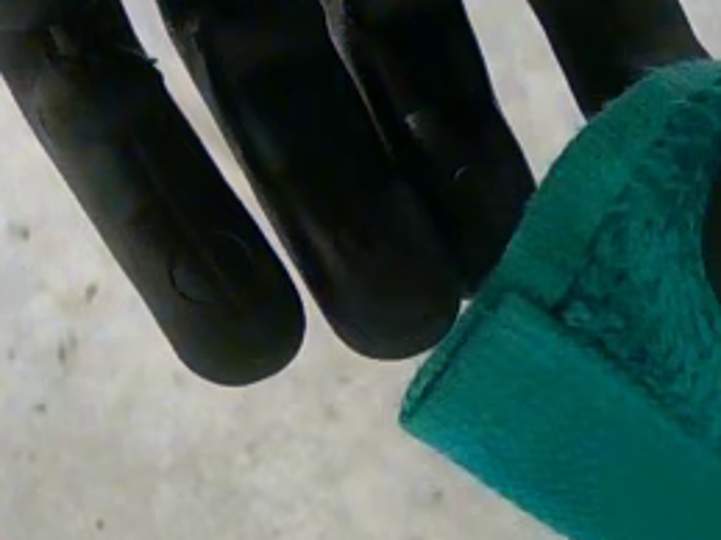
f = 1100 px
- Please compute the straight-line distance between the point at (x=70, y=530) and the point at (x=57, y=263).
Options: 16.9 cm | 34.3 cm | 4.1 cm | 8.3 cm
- 16.9 cm
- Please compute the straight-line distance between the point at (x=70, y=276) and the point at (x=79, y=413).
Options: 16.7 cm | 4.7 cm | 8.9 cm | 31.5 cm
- 8.9 cm
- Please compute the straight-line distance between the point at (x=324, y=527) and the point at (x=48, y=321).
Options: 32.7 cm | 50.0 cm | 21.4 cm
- 21.4 cm
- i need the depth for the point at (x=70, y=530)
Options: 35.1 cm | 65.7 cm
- 65.7 cm
